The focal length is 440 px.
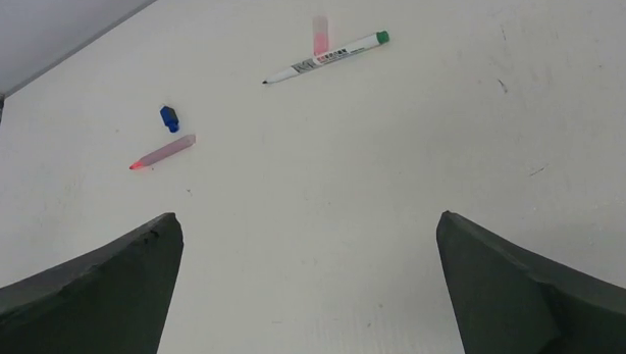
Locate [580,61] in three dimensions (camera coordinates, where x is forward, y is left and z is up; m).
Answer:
(0.291, -0.179, 0.077)

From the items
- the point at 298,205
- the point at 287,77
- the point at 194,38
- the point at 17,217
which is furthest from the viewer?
the point at 17,217

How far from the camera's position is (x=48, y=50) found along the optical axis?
0.71 m

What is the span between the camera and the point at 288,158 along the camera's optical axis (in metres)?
0.41

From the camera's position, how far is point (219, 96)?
1.567ft

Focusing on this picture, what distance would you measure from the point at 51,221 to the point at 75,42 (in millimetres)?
293

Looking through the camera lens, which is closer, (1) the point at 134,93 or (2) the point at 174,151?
(2) the point at 174,151

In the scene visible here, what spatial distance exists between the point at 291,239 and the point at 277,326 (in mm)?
73

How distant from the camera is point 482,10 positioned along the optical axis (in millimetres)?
337

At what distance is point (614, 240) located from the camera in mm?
258

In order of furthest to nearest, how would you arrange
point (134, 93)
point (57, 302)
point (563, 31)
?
1. point (134, 93)
2. point (563, 31)
3. point (57, 302)

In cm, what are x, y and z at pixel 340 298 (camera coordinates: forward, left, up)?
(34.4, -2.1, -9.4)

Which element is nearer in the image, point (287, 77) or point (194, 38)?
point (287, 77)

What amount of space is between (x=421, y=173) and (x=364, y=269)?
0.280 ft

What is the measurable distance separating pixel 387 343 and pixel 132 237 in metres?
0.24

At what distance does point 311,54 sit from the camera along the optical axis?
1.382 feet

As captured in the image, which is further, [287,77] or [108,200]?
[108,200]

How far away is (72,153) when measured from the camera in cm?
61.6

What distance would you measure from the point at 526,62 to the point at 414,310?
7.61 inches

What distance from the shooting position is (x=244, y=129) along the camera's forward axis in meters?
0.45

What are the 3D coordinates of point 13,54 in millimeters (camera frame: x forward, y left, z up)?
(718, 494, 202)

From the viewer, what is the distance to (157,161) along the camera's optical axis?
0.51 m

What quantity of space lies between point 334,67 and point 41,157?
20.18 inches
